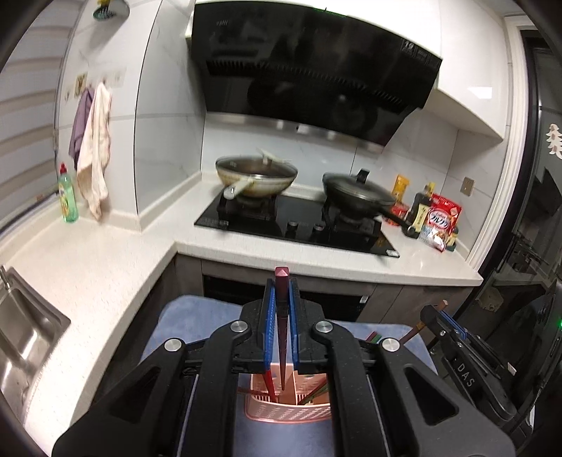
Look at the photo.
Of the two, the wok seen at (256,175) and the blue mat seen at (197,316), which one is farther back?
The wok
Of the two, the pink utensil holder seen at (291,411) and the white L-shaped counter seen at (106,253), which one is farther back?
The white L-shaped counter
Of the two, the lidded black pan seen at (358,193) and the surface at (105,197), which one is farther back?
The lidded black pan seen at (358,193)
